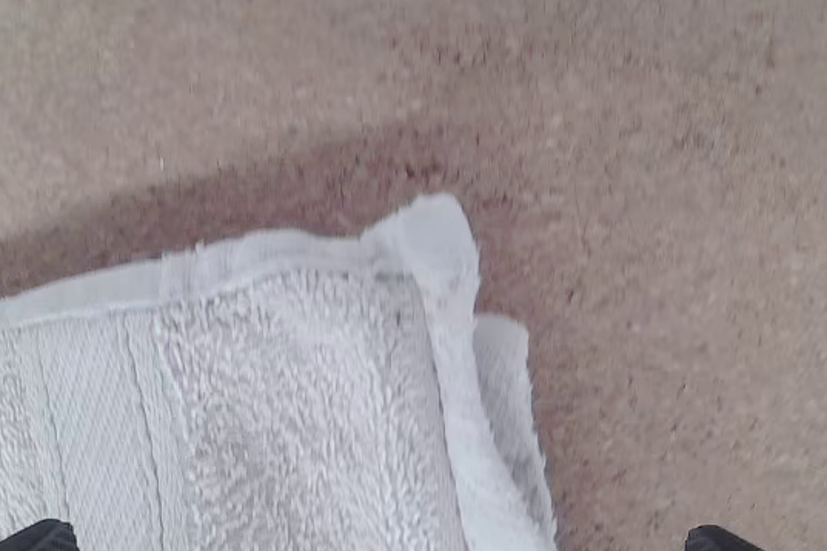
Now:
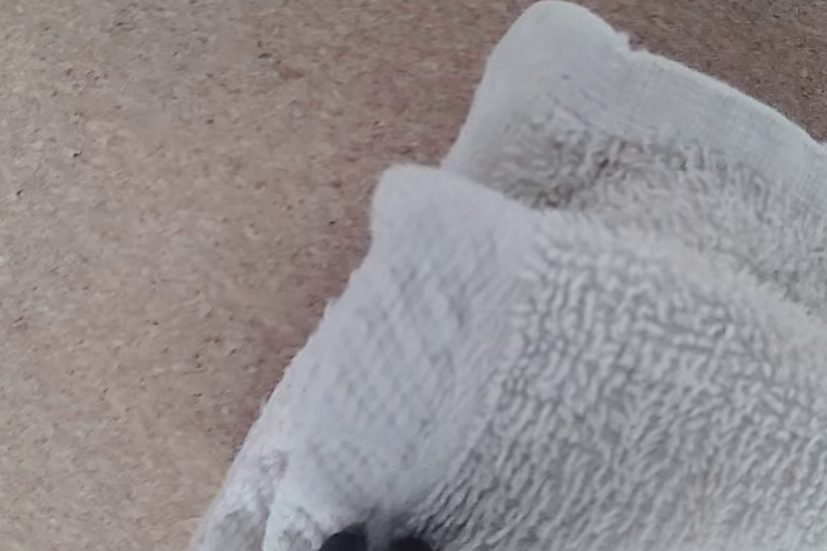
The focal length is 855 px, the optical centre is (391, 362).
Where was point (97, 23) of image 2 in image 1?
out of view
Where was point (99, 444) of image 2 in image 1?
out of view
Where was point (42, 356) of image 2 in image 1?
out of view
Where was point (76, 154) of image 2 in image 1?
out of view
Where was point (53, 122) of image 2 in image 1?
out of view
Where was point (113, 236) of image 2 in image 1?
out of view
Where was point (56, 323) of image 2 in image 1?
out of view
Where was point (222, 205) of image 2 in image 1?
out of view
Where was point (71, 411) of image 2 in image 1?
out of view
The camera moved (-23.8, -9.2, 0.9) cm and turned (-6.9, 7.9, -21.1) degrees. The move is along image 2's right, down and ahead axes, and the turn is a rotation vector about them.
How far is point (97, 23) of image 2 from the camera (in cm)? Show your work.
In image 1: out of view, so can't triangulate
Estimated depth ≈ 11.2 cm
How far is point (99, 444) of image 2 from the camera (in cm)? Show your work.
In image 1: out of view, so can't triangulate
Estimated depth ≈ 12.5 cm
